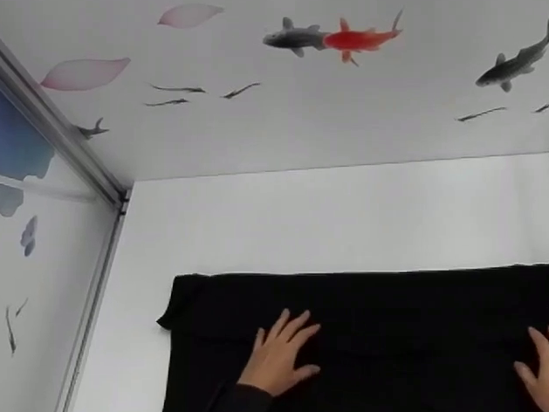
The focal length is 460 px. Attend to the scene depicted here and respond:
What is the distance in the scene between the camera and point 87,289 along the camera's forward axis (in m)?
0.880

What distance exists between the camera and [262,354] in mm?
620

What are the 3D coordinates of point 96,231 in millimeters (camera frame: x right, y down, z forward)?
(-331, 51, 935)

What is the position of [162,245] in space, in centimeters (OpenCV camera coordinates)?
(-19.1, 7.1, 84.7)

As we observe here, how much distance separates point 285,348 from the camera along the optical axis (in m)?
0.616

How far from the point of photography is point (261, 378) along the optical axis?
57.0 cm

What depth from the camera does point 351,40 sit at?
659mm

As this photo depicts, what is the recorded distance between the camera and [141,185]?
949 mm

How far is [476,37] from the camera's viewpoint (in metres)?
0.639

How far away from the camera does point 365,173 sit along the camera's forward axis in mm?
865

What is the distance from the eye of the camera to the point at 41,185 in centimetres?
79.9

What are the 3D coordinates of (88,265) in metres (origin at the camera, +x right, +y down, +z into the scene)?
(-0.333, 0.110, 0.897)
